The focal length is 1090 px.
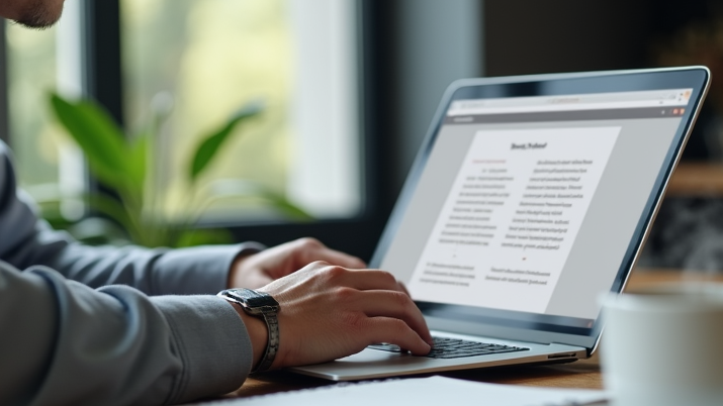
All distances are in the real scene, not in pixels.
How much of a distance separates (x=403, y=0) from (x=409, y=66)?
18 cm

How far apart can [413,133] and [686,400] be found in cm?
253

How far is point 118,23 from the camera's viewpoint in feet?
7.93

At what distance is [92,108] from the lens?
2051 mm

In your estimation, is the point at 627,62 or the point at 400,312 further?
the point at 627,62

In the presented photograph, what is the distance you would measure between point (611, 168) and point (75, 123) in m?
1.26

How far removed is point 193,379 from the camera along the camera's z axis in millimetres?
781

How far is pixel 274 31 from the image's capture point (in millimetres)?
2907

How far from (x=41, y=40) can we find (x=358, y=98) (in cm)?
103

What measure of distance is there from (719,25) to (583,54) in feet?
1.22

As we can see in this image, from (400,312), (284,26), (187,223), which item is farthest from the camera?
(284,26)

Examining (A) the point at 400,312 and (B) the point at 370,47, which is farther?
(B) the point at 370,47

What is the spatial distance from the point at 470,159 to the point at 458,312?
0.58ft

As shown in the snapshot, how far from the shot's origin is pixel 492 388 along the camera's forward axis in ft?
2.55

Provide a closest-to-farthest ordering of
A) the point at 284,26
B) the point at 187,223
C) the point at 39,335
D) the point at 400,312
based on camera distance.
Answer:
the point at 39,335, the point at 400,312, the point at 187,223, the point at 284,26

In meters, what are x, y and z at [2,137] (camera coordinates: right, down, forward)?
(-0.68, -0.12, 2.05)

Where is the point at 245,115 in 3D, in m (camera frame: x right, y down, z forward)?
(-0.23, -0.17, 2.17)

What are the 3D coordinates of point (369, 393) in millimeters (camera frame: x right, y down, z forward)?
(6, 132, 756)

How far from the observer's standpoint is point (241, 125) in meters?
2.22

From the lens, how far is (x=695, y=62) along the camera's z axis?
3.06 meters

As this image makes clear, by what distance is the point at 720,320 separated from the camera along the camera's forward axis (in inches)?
21.4

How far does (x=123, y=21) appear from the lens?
2.45 m

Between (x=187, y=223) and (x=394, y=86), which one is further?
(x=394, y=86)
